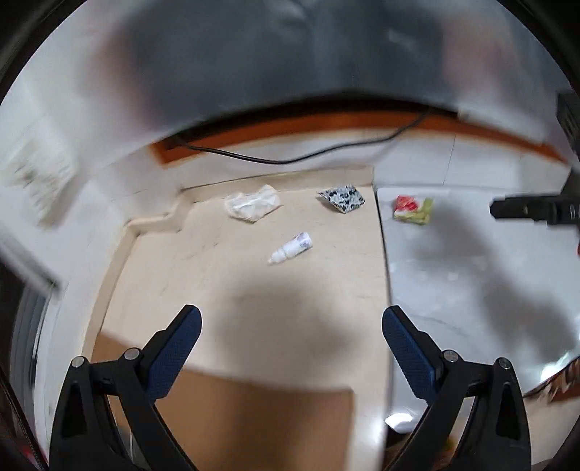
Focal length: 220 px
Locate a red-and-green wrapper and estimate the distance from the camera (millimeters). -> column 413, row 208, 310 mm
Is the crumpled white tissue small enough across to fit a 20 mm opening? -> no
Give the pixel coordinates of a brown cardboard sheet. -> column 253, row 416
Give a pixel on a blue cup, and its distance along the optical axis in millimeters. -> I can't find the blue cup in this picture.
